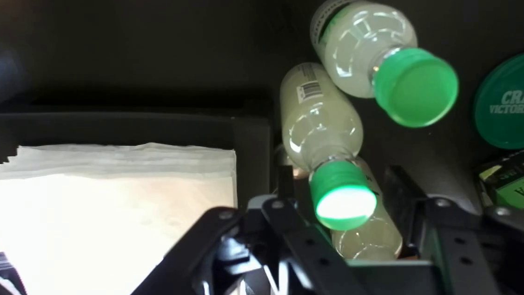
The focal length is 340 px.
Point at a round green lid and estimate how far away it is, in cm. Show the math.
Position in the image: (344, 199)
Edge pixels: (324, 164), (356, 227)
Apparent span = sqrt((356 - 324)^2 + (227 - 164)^2) = 71 px
Real span ≈ 3.0 cm
Depth = focal length * real span / apparent span = 340 * 3.0 / 71 = 14.4 cm
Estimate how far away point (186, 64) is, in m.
0.28
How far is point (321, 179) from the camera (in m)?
0.14
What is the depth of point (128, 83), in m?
0.28
